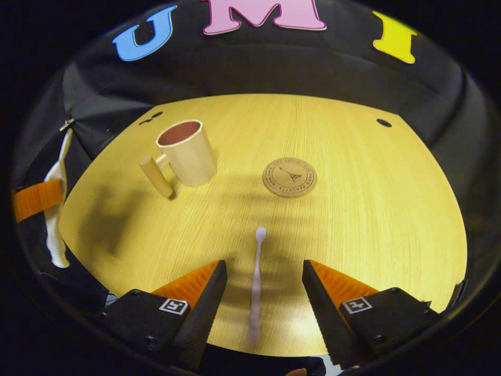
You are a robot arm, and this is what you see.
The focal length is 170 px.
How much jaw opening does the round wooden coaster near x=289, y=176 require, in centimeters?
8.9 cm
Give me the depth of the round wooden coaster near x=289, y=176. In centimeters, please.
27.1 cm
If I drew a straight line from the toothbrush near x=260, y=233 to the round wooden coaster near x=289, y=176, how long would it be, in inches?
4.6 in
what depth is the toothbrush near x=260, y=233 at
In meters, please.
0.213 m
